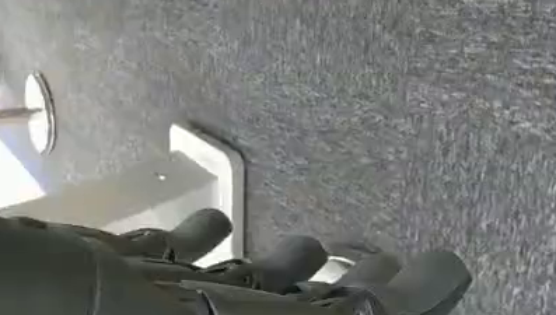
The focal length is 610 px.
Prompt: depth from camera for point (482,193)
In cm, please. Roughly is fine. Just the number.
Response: 73

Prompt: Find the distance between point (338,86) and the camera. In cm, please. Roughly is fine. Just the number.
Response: 91

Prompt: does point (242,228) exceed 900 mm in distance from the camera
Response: Yes

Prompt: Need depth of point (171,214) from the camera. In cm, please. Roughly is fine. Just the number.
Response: 116

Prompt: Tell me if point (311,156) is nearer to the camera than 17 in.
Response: No

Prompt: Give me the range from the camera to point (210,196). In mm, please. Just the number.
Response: 1204

